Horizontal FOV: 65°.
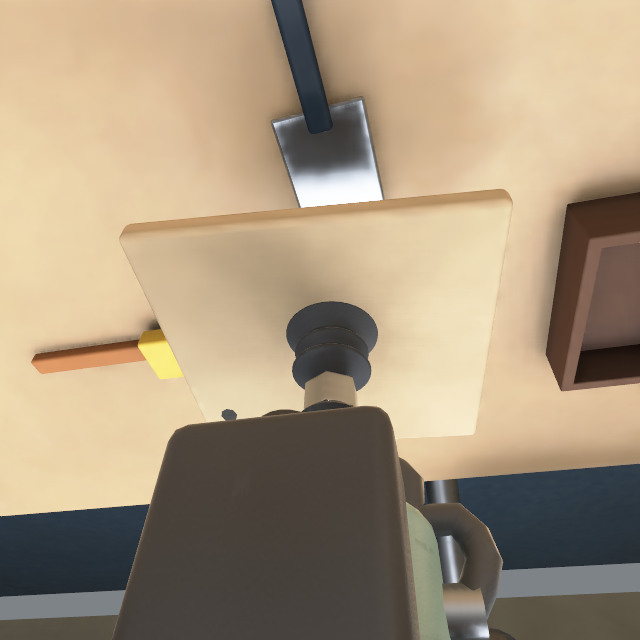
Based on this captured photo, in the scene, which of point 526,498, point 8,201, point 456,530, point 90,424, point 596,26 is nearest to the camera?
point 456,530

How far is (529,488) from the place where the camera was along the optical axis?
1.984m

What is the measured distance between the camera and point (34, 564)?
2662mm

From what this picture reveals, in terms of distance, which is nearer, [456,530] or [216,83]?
[456,530]

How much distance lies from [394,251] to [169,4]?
0.129 meters

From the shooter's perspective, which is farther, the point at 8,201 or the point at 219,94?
the point at 8,201

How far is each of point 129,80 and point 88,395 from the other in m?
0.210

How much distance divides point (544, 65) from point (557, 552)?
8.999 feet

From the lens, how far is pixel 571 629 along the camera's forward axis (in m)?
2.671

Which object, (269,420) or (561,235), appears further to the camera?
(561,235)

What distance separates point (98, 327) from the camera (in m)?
0.281

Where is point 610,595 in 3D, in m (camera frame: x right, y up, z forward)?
(1.602, -1.520, 2.745)

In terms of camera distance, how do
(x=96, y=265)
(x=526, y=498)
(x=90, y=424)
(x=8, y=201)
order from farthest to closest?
(x=526, y=498) → (x=90, y=424) → (x=96, y=265) → (x=8, y=201)

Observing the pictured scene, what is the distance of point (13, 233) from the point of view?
9.38 inches

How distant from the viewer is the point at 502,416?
0.329 metres

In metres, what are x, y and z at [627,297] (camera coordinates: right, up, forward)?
(0.154, 0.011, 0.249)

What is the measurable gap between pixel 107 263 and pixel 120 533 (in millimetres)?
2506

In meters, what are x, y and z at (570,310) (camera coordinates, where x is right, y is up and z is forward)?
(0.118, 0.004, 0.234)

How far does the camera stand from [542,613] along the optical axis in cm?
275.0

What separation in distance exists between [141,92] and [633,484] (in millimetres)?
2297

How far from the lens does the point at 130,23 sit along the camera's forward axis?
0.577 ft

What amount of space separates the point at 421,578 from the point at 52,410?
1.071 feet

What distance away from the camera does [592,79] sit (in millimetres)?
185
